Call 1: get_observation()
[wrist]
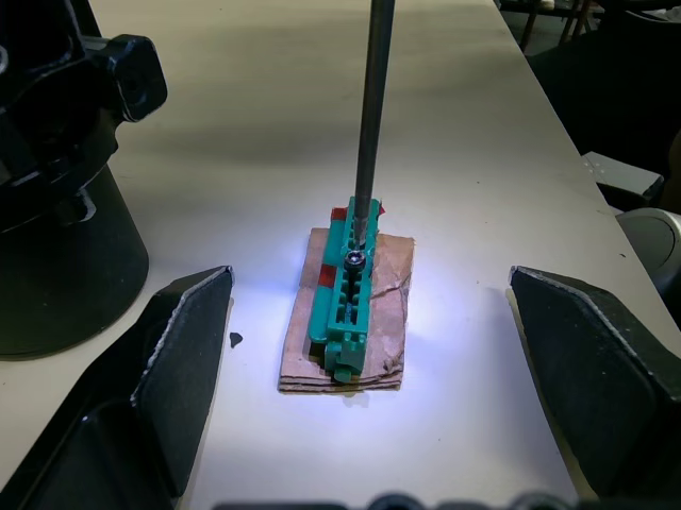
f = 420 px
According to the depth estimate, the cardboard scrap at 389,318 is 10.4 centimetres from the camera.
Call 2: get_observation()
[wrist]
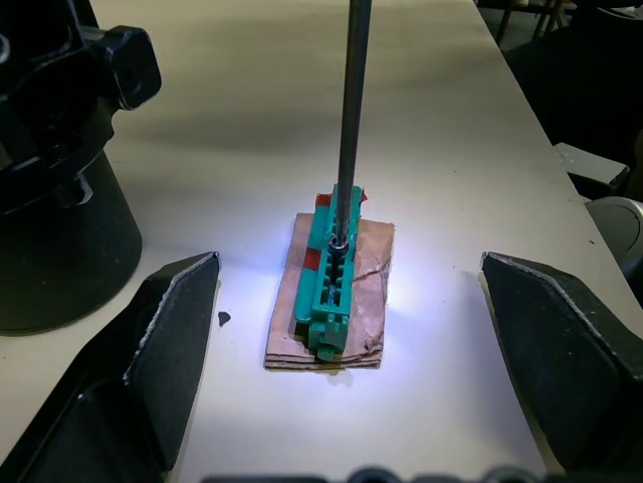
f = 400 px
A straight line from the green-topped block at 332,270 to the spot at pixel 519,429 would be 5.3 centimetres long.
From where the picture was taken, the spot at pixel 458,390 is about 8.8 centimetres away.
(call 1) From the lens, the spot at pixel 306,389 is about 9.2 centimetres away.
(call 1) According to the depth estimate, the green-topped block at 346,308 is 8.7 centimetres from the camera.
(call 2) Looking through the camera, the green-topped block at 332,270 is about 8.9 centimetres away.
